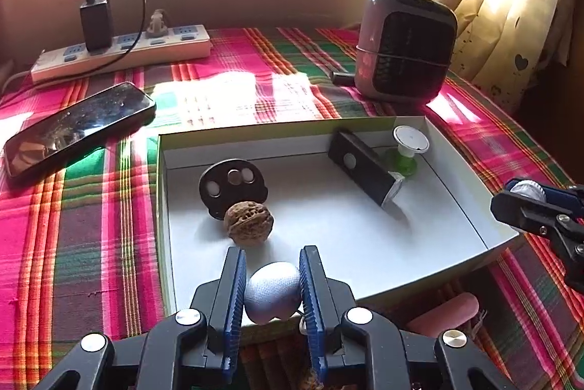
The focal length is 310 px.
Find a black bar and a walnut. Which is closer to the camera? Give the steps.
Black bar: pixel (365, 169), depth ≈ 23.1 cm
Walnut: pixel (248, 221), depth ≈ 18.3 cm
Depths: 18.3 < 23.1
Closer to the camera: walnut
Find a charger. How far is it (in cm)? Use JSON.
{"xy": [95, 25], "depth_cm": 32.8}
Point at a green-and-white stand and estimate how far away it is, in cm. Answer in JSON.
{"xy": [407, 149], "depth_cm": 24.7}
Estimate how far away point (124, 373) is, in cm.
6.2
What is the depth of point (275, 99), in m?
0.328
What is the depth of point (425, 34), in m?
0.287
